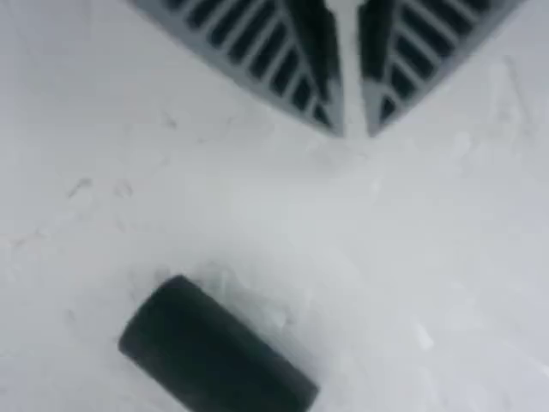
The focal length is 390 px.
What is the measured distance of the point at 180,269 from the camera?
14.5 cm

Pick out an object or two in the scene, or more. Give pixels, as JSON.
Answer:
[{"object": "black sleeve", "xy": [215, 355]}]

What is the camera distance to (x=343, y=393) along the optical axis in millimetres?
140

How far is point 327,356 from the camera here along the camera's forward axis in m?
0.143

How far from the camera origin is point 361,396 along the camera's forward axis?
0.461 feet

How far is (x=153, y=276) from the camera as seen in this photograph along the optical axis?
144 mm
